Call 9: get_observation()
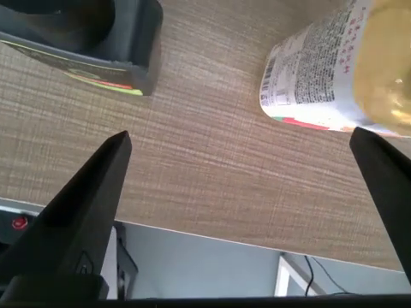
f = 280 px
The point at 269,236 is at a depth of 0.243 m.
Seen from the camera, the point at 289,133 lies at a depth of 0.239 m.
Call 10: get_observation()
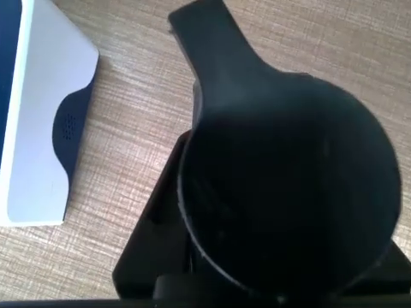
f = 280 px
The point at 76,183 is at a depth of 0.173 m.
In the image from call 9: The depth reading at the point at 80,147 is 0.211 m.
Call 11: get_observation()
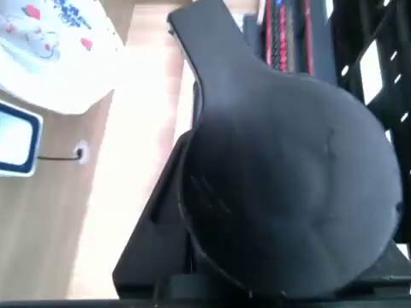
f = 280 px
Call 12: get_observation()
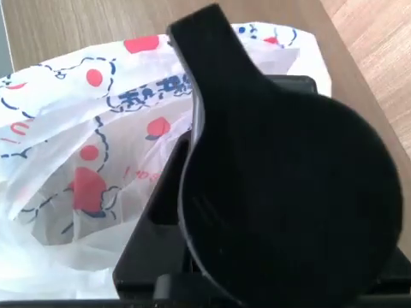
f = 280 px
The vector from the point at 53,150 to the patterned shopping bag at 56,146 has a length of 0.005 m.
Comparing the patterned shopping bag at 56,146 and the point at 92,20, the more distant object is the point at 92,20.
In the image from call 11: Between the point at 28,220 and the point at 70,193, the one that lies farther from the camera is the point at 70,193.
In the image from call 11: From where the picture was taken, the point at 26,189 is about 0.491 m away.
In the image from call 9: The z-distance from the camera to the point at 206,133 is 0.227 m.
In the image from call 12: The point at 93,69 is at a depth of 0.189 m.
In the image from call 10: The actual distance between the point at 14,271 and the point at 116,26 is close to 0.163 m.
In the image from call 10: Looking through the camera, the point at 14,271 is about 0.167 m away.
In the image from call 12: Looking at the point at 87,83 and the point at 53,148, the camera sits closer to the point at 87,83.
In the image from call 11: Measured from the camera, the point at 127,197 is 0.632 m away.
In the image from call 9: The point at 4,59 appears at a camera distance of 0.198 m.
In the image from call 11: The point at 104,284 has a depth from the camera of 0.563 m.
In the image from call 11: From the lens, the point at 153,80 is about 0.763 m away.
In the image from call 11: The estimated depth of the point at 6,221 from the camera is 0.454 m.
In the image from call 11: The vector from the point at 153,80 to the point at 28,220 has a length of 0.447 m.
